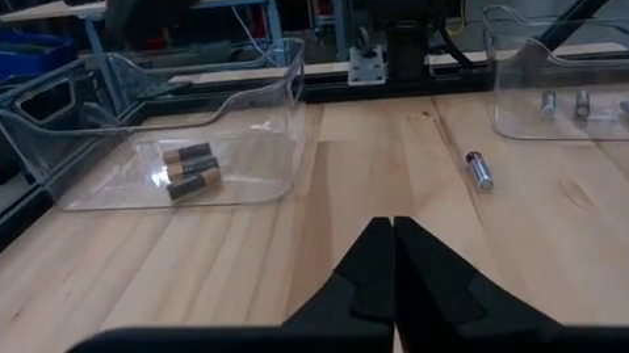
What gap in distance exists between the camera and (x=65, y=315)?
29.4 cm

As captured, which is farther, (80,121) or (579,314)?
(80,121)

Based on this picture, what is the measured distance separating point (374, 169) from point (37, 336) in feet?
0.926

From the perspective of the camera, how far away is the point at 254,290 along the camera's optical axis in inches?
11.37

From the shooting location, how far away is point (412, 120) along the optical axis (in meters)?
0.489

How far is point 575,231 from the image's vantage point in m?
0.293

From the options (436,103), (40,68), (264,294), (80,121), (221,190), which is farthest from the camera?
(40,68)

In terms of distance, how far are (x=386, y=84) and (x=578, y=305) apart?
0.374 meters

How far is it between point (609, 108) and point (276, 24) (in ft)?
8.507

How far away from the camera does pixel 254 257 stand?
318 mm

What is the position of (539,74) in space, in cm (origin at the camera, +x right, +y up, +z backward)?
(22.6, 10.3, -40.6)

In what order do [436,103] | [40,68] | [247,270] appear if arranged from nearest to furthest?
[247,270], [436,103], [40,68]

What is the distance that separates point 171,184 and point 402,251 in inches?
13.11

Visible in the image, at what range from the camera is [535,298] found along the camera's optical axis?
0.249 m

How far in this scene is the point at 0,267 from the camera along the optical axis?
0.349 m

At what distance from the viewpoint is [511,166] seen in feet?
1.240

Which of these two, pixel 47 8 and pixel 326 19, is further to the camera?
pixel 326 19

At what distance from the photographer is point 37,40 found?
3.046 meters

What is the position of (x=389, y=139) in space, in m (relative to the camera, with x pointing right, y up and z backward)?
(0.081, 0.040, -0.453)

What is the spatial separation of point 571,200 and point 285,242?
0.230m

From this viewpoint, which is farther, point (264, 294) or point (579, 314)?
point (264, 294)

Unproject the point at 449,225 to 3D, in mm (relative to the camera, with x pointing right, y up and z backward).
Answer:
(104, -37, -320)

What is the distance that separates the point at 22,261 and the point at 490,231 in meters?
0.361
